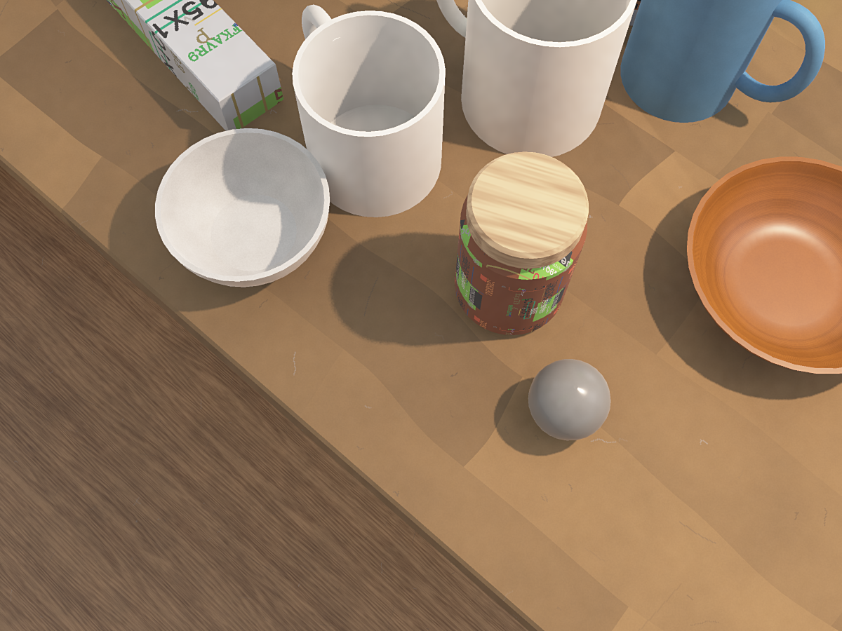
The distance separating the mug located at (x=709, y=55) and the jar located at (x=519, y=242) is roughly 0.181 m.
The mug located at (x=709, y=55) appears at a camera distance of 0.504 m.
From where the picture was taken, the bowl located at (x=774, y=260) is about 0.525 m away.
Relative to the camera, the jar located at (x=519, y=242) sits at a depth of 0.420 m.
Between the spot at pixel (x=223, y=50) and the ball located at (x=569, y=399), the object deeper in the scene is the spot at pixel (x=223, y=50).
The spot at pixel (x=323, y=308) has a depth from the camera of 0.517 m.
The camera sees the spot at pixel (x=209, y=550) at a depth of 1.267 m.
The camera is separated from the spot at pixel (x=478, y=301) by 0.479 m.
